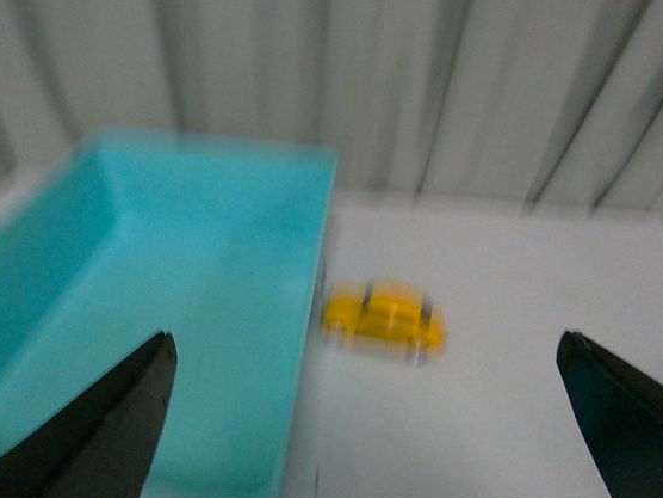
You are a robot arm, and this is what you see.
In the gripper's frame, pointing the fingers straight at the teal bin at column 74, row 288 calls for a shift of 23 cm left and 19 cm down.
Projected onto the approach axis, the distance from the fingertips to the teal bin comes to 28 cm.
